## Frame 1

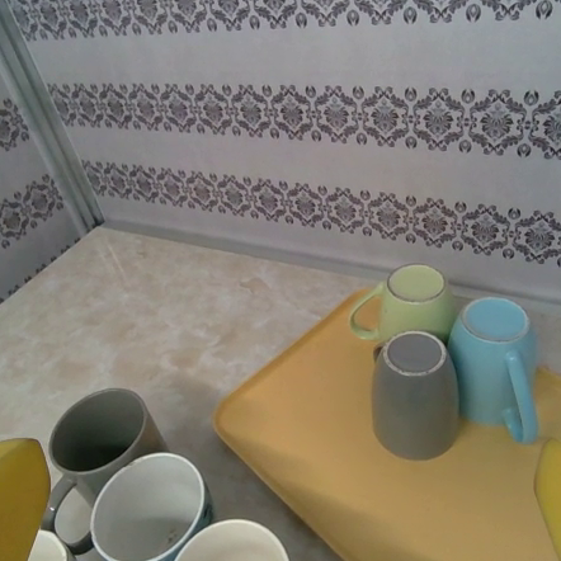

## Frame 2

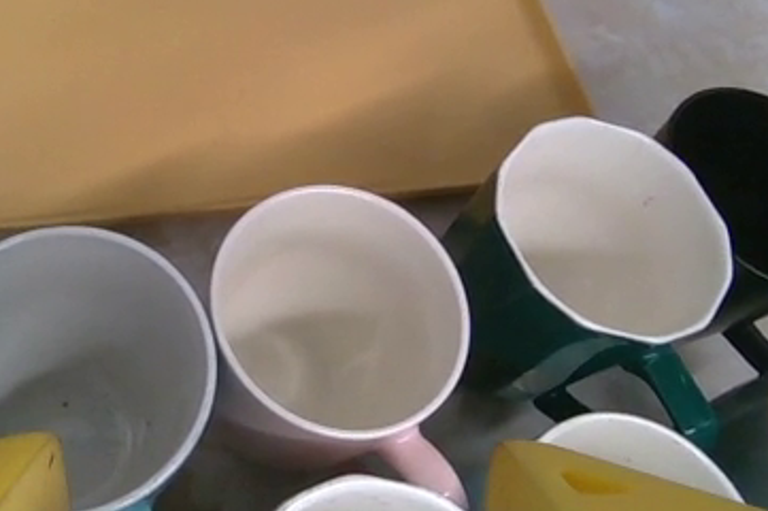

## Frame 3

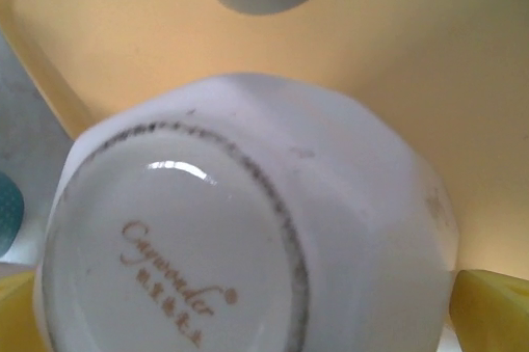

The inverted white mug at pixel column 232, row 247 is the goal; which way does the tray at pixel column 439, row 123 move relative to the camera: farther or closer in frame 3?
closer
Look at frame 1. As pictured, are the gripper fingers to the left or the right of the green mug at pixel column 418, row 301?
left
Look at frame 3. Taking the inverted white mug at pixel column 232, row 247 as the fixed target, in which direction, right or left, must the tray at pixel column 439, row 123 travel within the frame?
left
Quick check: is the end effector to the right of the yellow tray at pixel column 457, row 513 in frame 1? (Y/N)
N
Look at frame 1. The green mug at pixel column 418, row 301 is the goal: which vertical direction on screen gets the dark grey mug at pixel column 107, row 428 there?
up
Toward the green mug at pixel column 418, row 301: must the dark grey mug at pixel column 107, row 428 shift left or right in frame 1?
right
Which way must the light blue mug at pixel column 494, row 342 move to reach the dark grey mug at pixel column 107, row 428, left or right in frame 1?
left
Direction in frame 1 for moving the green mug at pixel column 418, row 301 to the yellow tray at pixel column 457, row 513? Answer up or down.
down
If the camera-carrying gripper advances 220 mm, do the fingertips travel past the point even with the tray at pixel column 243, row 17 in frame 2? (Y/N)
N
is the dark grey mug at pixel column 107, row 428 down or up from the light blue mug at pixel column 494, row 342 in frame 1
down
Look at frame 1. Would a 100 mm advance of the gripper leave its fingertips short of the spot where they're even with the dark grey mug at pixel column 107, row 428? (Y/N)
Y
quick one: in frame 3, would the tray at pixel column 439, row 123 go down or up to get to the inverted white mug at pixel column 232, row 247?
down
